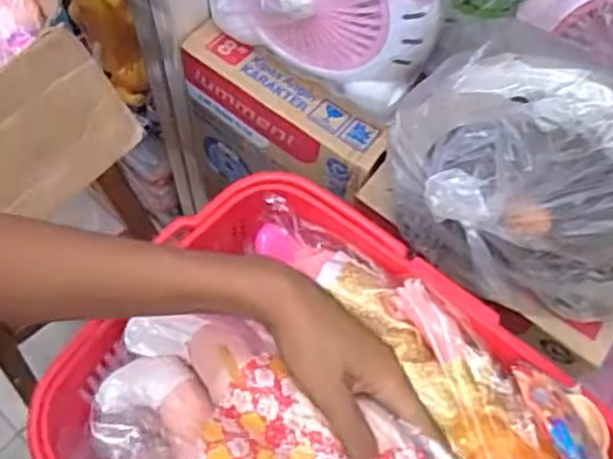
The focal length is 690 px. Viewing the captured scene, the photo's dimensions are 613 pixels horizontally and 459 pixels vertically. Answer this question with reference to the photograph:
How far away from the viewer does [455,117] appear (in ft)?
1.776

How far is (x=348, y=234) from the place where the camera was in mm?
590

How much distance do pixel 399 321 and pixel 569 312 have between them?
18.4cm

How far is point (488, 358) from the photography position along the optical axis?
551 mm

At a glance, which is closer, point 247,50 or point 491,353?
point 491,353

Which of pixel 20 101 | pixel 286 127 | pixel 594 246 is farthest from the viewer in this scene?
pixel 286 127

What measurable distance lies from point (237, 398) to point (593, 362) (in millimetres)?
363

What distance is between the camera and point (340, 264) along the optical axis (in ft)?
1.887

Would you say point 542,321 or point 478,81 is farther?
point 542,321

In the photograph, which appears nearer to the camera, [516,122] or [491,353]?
[516,122]

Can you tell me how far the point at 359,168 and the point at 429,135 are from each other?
0.521 feet

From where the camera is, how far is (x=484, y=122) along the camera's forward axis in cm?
52.1

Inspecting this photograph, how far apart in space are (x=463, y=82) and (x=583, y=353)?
29.4 cm

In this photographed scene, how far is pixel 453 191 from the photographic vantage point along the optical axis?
1.827 feet

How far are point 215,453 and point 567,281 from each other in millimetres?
327

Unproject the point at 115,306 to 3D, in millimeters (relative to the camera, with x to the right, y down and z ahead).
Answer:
(-112, 43, 427)

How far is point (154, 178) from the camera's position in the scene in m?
1.256

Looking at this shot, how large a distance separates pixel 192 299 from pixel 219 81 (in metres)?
0.413

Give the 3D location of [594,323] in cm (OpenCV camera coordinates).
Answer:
(26.3, 8.2, 64.9)

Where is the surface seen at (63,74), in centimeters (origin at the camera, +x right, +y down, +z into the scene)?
(-23.0, -14.9, 64.9)

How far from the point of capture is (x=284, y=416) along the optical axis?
45.0 cm

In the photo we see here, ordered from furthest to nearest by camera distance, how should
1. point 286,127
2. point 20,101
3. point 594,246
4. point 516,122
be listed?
point 286,127 > point 20,101 > point 594,246 > point 516,122

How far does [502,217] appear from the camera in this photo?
1.825 ft
